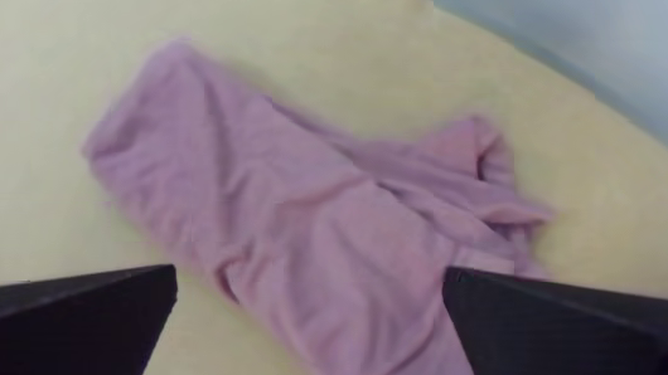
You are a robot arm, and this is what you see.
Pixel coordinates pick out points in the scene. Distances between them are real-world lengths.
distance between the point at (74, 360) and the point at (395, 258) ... 21.0 cm.
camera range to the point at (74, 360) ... 6.0 cm.
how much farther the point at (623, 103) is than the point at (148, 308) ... 24.2 cm.
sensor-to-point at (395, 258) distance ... 25.4 cm.
